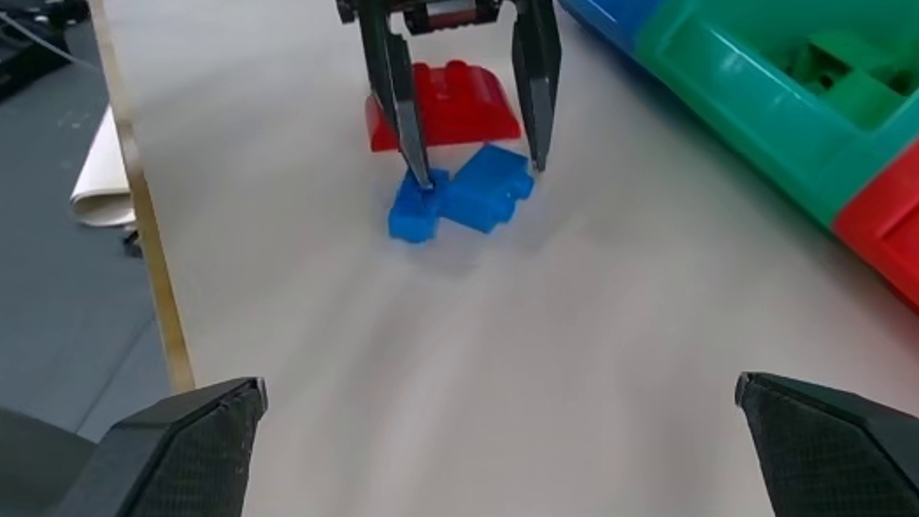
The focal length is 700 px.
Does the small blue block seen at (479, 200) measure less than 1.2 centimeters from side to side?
No.

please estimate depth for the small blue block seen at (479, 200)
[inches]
9.7 inches.

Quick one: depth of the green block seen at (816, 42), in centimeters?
27.7 centimeters.

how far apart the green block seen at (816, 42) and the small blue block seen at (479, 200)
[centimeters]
15.7 centimeters.

